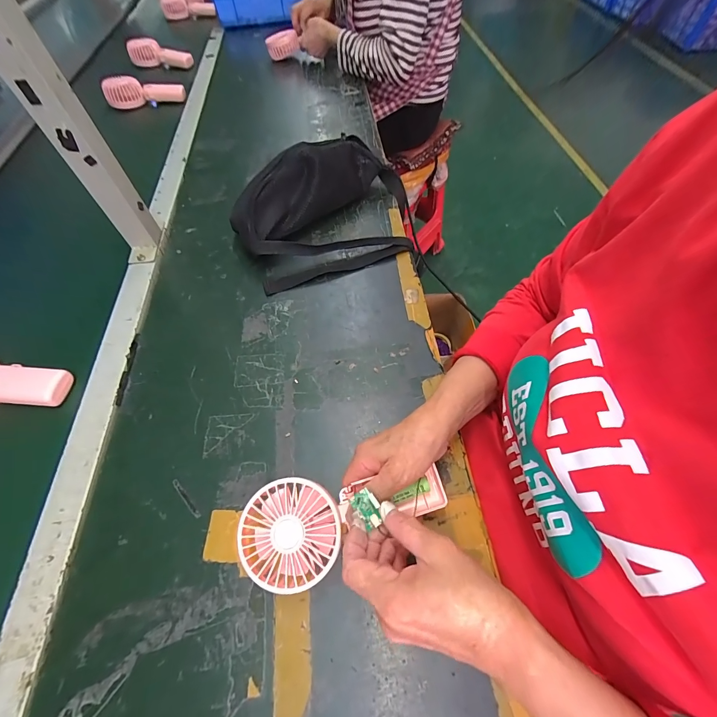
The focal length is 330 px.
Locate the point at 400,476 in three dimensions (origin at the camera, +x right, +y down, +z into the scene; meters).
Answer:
(0.036, 0.102, 0.287)

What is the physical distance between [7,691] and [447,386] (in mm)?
442

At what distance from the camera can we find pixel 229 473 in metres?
0.36

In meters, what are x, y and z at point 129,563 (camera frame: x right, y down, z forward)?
(-0.220, 0.196, 0.319)

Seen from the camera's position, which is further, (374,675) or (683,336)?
(374,675)

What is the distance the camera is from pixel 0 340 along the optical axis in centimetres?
66.9

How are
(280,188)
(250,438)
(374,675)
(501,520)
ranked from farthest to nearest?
(280,188) > (250,438) > (501,520) > (374,675)

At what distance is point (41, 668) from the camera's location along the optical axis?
0.915ft

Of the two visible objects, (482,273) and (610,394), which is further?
(482,273)

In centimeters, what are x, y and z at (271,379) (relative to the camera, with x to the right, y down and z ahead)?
(-10.9, 2.6, 41.6)

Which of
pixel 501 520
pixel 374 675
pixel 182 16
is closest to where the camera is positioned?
pixel 374 675

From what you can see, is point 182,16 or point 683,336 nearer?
point 683,336

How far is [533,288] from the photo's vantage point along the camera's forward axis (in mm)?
363

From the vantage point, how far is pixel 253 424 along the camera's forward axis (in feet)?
1.27

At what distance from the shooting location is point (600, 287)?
0.23 metres

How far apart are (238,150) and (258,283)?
0.41 m

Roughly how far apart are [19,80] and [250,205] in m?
0.25

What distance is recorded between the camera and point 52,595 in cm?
30.2

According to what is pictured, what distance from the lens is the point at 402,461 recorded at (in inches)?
11.41

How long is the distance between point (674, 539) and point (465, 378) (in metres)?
0.18

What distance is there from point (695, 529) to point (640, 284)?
0.13 m

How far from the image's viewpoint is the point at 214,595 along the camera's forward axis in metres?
0.30

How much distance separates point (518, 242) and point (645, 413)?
149.1 cm
